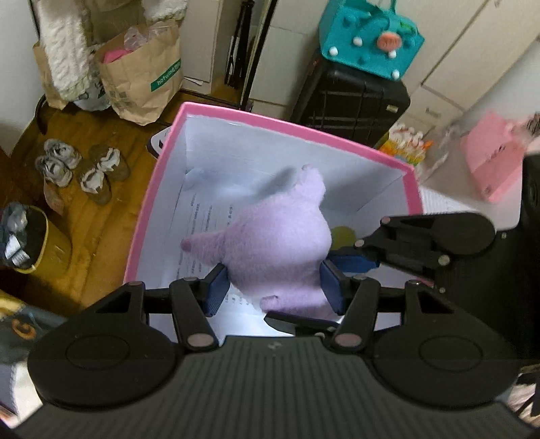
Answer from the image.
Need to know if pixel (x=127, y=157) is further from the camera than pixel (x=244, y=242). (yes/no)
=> yes
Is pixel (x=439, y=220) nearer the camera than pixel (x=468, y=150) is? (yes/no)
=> yes
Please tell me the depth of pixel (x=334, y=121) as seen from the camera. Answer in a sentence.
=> I'd estimate 80.7 centimetres.
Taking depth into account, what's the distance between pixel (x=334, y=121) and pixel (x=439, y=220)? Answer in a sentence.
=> They're about 74.1 centimetres apart.
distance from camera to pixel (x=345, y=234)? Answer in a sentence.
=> It's about 24.5 centimetres away.
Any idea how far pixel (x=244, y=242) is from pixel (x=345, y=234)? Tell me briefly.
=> Somewhere around 13.7 centimetres.
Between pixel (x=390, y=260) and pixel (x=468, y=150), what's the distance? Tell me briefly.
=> About 104.8 centimetres.
